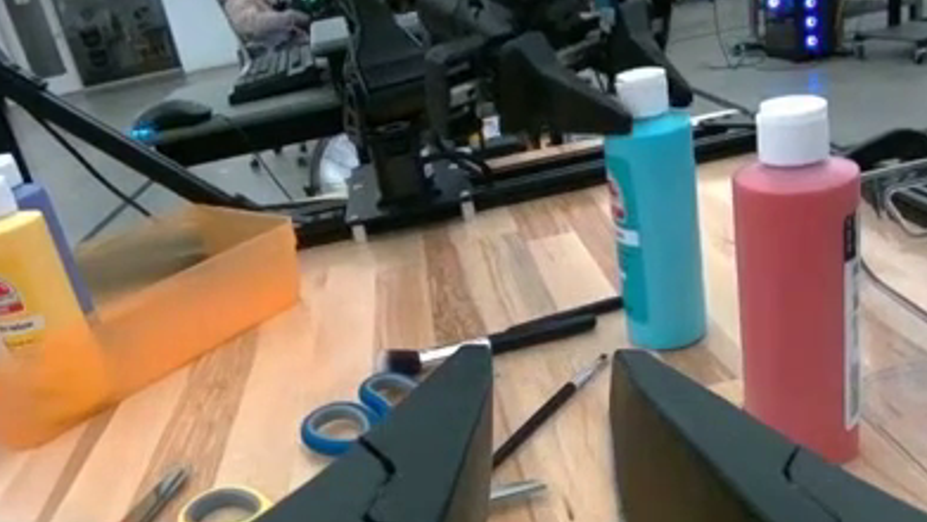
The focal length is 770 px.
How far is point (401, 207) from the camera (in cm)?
74.8
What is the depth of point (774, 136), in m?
0.303
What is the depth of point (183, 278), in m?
0.551
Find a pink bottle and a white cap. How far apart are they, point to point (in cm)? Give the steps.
Pink bottle: pixel (800, 186), depth ~ 29.8 cm
White cap: pixel (795, 115), depth ~ 29.8 cm
Gap in the image plane ~ 2.8 cm
Depth gap = 29.8 - 29.8 = 0.0 cm
Straight-line distance = sqrt(gap in the image plane**2 + depth gap**2) = sqrt(2.8**2 + 0.0**2) = 2.8 cm
